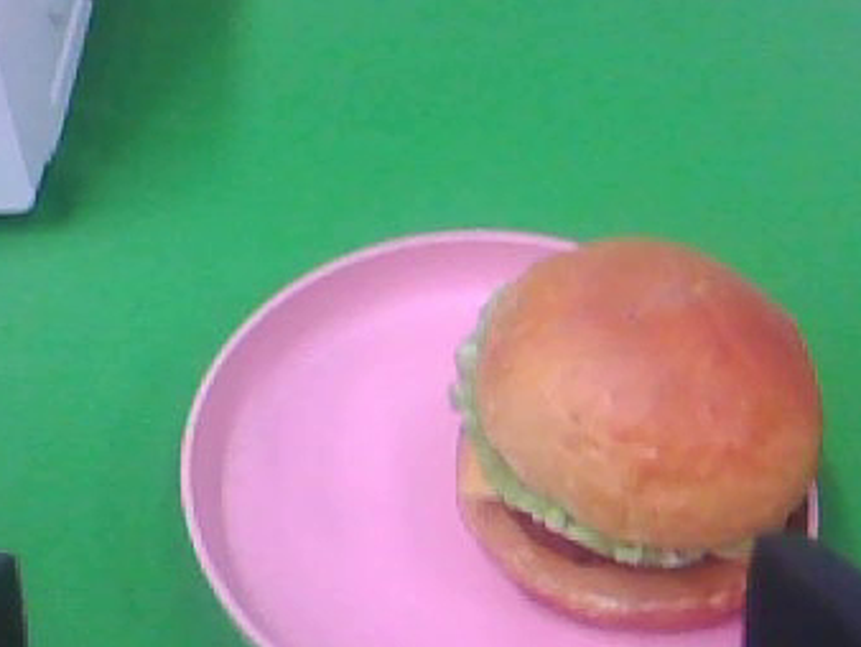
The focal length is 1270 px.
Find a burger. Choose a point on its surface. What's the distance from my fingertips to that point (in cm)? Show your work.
Where the fingertips would meet: at (376, 629), depth ~ 12.0 cm
Burger: at (638, 396), depth ~ 33.9 cm
Forward = object depth - fingertip depth = 33.9 - 12.0 = 21.9 cm
Right of the fingertips ~ 7.0 cm
Down from the fingertips ~ -0.5 cm
Straight-line distance = sqrt(forward**2 + right**2 + down**2) = sqrt(21.9**2 + 7.0**2 + (-0.5)**2) = 23.0 cm
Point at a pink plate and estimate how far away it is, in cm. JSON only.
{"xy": [337, 554], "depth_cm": 42.1}
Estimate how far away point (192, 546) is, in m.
0.425
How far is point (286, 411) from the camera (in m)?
0.453
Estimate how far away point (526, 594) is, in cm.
40.2
